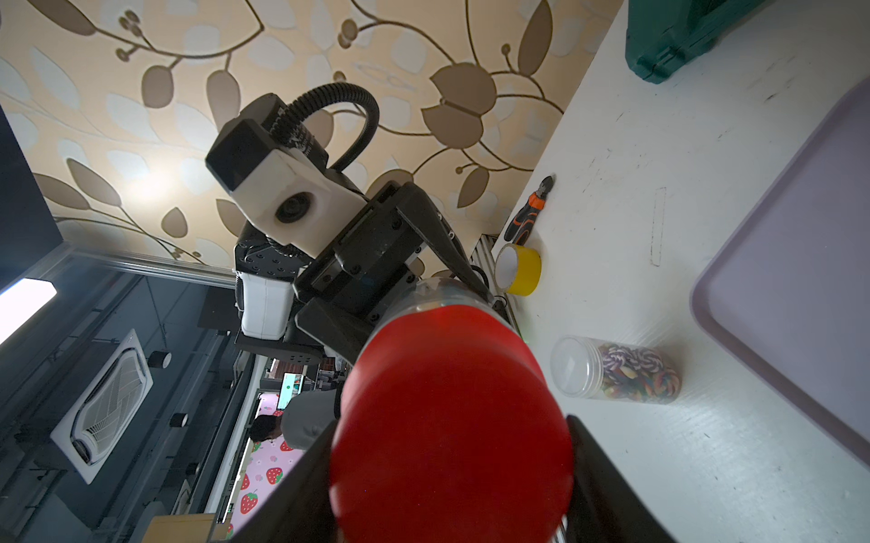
Q1. If columns are counted from the image's right edge, is the small capped jar @ column 621, row 371's column number minus the red lid @ column 452, row 414's positive or negative?
A: positive
B: negative
A1. B: negative

Q2. The arm nudges the small capped jar @ column 621, row 371 directly toward the red lid @ column 452, row 414. In which image direction does the small capped jar @ column 621, row 371 move, right or left?
A: right
B: left
A2. B: left

Q3. If a sensor reports each object's distance from the lens in meters, which reading would be higher, the small capped jar @ column 621, row 371 or the red lid @ column 452, row 414?
A: the small capped jar
B: the red lid
A3. A: the small capped jar

